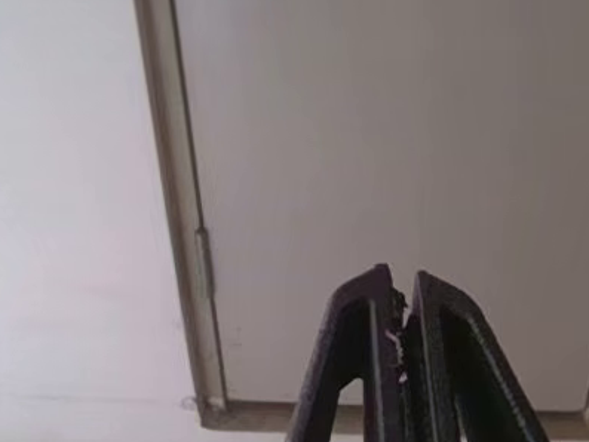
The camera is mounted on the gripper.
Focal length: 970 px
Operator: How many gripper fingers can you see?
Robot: Two
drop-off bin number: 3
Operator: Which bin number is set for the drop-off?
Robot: The drop-off is set to bin 3.
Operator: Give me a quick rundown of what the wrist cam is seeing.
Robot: A plain, pale grey-white door panel fills most of the view, set in a beige frame with a white wall to the left. The dark gripper is at the bottom, in front of the panel, and doesn't appear to be holding anything.
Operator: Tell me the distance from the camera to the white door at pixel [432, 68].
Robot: 40.9 in
